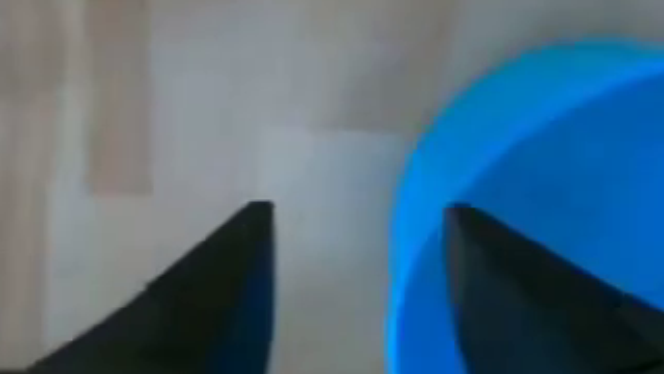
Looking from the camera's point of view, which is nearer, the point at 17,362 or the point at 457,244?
the point at 457,244

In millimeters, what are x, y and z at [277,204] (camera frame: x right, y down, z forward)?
(-15, 4, 184)

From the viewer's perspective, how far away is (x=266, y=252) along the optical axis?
0.293 ft

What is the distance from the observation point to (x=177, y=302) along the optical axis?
0.070 m

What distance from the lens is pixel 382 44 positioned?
0.529 ft

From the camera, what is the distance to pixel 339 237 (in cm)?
19.2

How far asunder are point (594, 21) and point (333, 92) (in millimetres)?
66

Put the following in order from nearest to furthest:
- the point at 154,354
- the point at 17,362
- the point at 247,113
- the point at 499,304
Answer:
the point at 154,354 < the point at 499,304 < the point at 247,113 < the point at 17,362

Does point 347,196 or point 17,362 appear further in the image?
point 17,362

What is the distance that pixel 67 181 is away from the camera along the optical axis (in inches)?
6.82

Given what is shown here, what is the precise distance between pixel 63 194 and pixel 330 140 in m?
0.072

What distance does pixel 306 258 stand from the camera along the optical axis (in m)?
0.195

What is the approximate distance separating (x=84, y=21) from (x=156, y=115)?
28 mm

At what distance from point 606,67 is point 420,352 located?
0.076m

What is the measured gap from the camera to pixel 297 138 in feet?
0.568

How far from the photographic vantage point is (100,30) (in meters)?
0.152

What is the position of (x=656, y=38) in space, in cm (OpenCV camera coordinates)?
(8.1, -3.7, 16.8)

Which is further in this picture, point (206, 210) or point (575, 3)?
point (206, 210)

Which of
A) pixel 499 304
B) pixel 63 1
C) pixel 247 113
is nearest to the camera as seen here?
pixel 499 304

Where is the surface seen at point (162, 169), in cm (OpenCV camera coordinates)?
(-4.4, -0.5, 17.4)

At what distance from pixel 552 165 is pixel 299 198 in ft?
0.228

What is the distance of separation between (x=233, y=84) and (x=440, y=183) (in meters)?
0.056

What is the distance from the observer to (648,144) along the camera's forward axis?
0.607 feet
